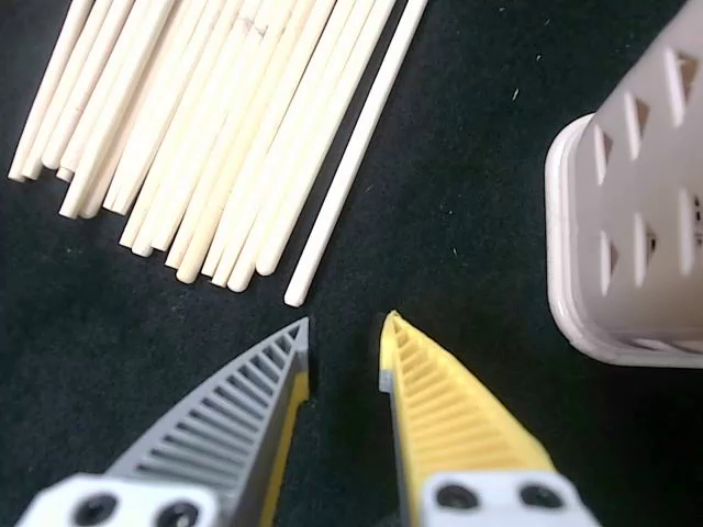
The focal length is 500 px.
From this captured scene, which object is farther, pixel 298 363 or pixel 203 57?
pixel 203 57

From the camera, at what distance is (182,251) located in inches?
5.95

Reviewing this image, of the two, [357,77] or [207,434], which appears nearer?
[207,434]

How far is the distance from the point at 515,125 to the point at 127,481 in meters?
0.137

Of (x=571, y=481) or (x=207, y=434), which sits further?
(x=571, y=481)

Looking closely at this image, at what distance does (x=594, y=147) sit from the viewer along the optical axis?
12.7 centimetres

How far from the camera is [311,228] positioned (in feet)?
0.495

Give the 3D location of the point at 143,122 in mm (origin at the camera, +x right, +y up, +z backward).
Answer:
(-62, 43, -159)

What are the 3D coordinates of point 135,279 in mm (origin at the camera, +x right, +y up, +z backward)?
(-62, -7, -152)

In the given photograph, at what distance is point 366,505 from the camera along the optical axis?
13.8 cm

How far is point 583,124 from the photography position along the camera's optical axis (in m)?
0.149

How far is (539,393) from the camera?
0.458 ft

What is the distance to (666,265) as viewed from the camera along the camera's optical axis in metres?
0.090

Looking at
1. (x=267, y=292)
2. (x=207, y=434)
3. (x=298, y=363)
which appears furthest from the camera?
(x=267, y=292)

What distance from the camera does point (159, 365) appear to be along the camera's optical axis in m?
0.147

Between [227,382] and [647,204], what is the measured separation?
9.4cm

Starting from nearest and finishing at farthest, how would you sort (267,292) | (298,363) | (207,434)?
(207,434)
(298,363)
(267,292)

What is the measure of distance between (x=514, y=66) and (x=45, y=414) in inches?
6.94

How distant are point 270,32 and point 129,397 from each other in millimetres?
121

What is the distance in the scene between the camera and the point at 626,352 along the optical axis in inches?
5.39

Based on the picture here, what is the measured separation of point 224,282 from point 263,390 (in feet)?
0.160

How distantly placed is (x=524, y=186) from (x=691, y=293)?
0.072m

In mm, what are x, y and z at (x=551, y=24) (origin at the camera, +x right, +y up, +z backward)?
(67, 73, -157)
